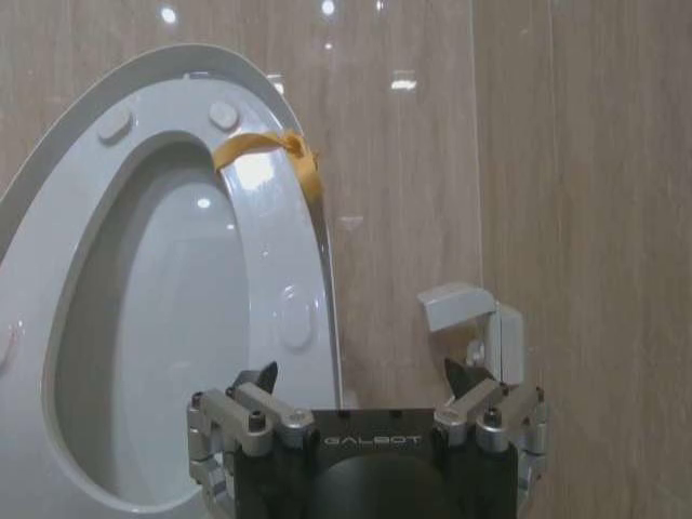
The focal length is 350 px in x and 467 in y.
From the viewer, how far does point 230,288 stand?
0.403 meters

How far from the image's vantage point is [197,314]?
403 millimetres

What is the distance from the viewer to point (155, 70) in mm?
455

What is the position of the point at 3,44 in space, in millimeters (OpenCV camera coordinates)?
(-673, -322, 681)

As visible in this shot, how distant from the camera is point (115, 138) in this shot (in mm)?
400

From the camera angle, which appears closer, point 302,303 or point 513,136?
point 302,303

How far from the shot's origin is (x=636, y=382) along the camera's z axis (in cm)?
35.0

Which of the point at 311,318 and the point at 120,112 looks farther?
the point at 120,112

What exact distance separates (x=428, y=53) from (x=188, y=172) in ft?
1.624

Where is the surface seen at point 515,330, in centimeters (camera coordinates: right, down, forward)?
(24.2, 7.1, 51.6)

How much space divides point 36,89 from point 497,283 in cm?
92.8

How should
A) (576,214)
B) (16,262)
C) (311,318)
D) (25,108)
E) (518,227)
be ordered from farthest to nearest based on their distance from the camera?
(25,108) → (518,227) → (576,214) → (16,262) → (311,318)

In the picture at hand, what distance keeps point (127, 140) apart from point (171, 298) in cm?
14.7

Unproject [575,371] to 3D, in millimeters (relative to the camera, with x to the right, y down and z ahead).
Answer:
(285, 100, 443)

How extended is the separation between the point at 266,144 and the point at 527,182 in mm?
404

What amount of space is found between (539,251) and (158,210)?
52.4cm

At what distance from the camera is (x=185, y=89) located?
42.3cm

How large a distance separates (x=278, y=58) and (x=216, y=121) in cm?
34.2

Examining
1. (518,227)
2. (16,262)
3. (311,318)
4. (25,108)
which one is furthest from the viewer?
(25,108)

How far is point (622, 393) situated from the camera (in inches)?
14.47

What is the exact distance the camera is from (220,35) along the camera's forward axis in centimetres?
69.0

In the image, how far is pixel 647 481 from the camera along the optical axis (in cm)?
34.1

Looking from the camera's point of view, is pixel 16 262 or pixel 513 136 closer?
pixel 16 262
